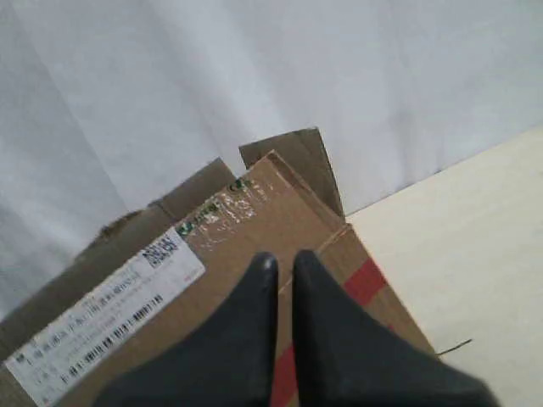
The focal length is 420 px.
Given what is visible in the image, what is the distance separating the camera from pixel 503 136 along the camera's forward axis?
63.8 centimetres

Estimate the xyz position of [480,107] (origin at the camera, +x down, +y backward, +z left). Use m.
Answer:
(-0.120, -0.619, -0.308)

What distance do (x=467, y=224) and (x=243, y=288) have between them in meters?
0.466

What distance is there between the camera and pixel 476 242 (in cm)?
45.9

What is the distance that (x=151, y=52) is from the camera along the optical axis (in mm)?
583

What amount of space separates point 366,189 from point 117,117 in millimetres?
401

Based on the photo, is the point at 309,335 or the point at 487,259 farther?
the point at 487,259

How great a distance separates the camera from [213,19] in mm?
564

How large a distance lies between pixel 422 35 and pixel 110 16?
42.2cm

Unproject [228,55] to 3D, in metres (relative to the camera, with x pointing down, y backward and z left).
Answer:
(-0.186, -0.585, 0.059)

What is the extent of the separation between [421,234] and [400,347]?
48.6 centimetres

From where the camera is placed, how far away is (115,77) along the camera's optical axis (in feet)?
1.963

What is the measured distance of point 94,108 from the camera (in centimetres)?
61.9

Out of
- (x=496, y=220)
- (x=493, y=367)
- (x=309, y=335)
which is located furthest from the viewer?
(x=496, y=220)

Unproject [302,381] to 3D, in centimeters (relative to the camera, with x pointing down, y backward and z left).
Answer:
(4.5, -9.7, -0.7)

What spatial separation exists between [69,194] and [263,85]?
0.362 m

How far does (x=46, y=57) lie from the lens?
23.11 inches

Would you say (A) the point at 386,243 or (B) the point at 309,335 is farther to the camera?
(A) the point at 386,243

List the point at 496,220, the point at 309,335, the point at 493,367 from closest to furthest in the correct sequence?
the point at 309,335
the point at 493,367
the point at 496,220

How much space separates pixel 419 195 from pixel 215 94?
330 millimetres

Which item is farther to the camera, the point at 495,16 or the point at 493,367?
the point at 495,16

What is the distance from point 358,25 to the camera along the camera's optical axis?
1.867 feet

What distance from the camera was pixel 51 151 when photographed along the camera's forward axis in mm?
650
